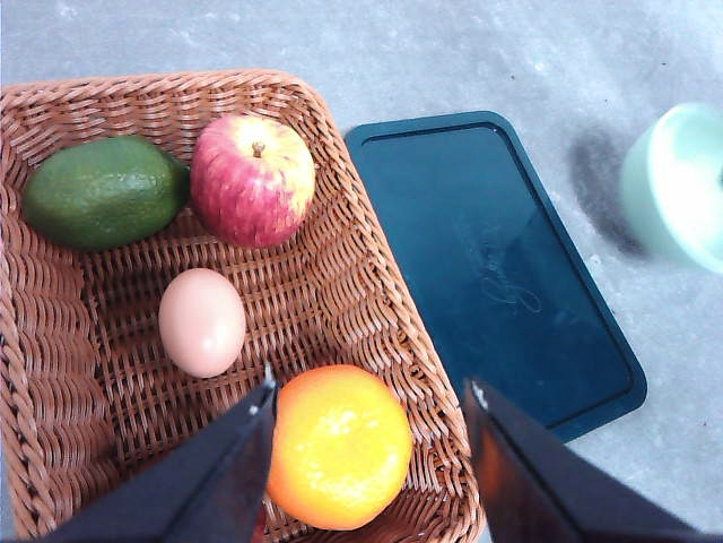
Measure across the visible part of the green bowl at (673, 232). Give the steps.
True span ≈ 13.0 cm
Opposite edges: (672, 109), (672, 257)
Span in the image = 257 - 109 = 148 px
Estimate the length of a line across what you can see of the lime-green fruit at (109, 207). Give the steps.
True span ≈ 5.6 cm
Opposite edges: (92, 141), (120, 245)
Span in the image = √((120 - 92)² + (245 - 141)²) = 108 px
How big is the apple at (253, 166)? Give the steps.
True span ≈ 7.5 cm
Opposite edges: (253, 117), (253, 247)
Span in the image = 247 - 117 = 130 px
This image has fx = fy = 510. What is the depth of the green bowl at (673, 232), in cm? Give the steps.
Distance from the camera = focal length · true span / span in the image = 510 · 13.0 / 148 = 44.8 cm
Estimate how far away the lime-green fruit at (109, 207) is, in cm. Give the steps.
Distance from the camera = focal length · true span / span in the image = 510 · 5.6 / 108 = 26.4 cm
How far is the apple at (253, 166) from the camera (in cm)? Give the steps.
Distance from the camera = focal length · true span / span in the image = 510 · 7.5 / 130 = 29.4 cm
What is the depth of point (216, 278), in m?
0.28
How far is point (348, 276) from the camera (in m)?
0.31
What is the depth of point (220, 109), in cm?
32.7
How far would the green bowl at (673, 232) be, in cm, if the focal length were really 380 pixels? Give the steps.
Distance from the camera = focal length · true span / span in the image = 380 · 13.0 / 148 = 33.4 cm
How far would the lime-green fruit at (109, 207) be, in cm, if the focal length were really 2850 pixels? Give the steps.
Distance from the camera = focal length · true span / span in the image = 2850 · 5.6 / 108 = 147.8 cm
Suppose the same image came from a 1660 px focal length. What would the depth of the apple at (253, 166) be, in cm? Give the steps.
Distance from the camera = focal length · true span / span in the image = 1660 · 7.5 / 130 = 95.8 cm
